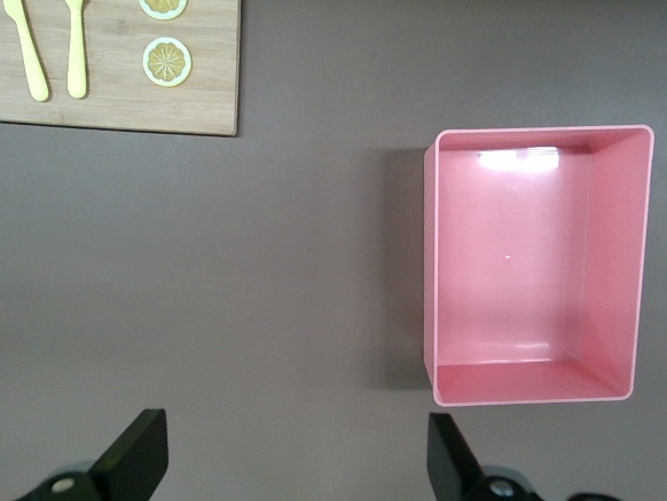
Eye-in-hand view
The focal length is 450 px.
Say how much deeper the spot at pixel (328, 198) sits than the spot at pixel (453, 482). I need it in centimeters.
47.4

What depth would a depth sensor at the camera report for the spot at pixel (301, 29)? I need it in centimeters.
56.3

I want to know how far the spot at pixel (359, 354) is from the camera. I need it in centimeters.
61.8

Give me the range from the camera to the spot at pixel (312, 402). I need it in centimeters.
62.6

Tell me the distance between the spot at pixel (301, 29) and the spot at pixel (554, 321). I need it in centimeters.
51.7

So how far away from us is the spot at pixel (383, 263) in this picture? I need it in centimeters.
60.2

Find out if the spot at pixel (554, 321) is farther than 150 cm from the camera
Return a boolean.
false

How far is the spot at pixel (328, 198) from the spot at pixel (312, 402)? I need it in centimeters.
28.8

